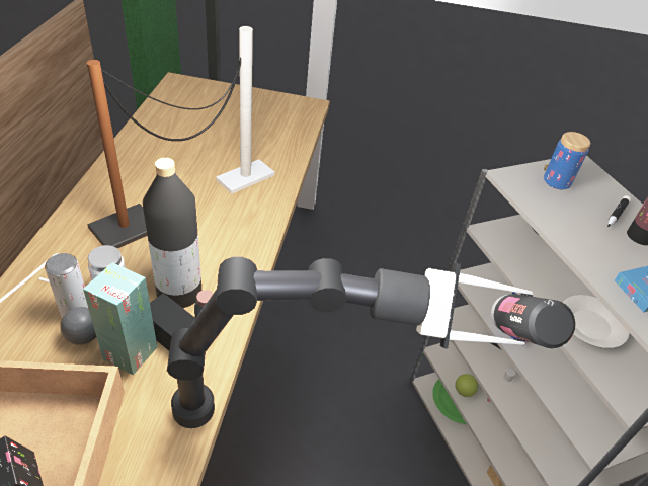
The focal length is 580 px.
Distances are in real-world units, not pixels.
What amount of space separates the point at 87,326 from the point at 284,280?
433 millimetres

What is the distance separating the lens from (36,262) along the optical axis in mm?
1172

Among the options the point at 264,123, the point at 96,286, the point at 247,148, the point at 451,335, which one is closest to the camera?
the point at 451,335

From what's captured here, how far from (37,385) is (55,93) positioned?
3.232 ft

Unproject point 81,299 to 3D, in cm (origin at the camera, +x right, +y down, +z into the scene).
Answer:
(-43.6, 10.1, 104.8)

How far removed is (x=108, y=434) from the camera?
2.964 ft

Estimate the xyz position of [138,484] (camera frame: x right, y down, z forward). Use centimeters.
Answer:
(-27.9, 36.2, 87.3)

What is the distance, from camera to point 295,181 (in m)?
1.442

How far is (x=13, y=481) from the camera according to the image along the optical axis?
0.728 metres

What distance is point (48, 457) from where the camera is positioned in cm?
88.7

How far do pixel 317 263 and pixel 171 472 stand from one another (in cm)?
39.6

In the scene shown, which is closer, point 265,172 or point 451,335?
point 451,335

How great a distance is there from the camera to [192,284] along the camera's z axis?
1095mm

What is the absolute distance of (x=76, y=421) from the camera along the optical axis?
3.060 feet

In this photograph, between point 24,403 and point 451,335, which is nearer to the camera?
point 451,335

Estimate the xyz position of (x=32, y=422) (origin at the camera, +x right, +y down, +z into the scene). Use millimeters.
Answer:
(-462, 285, 925)

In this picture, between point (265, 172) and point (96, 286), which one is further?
point (265, 172)

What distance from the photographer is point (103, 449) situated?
881 millimetres

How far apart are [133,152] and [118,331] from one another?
0.670 m

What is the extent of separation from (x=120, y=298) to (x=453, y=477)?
4.451 ft

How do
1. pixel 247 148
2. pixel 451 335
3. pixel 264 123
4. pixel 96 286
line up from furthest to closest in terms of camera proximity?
pixel 264 123, pixel 247 148, pixel 96 286, pixel 451 335

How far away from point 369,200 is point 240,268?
6.848 feet

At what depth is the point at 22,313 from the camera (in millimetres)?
1079
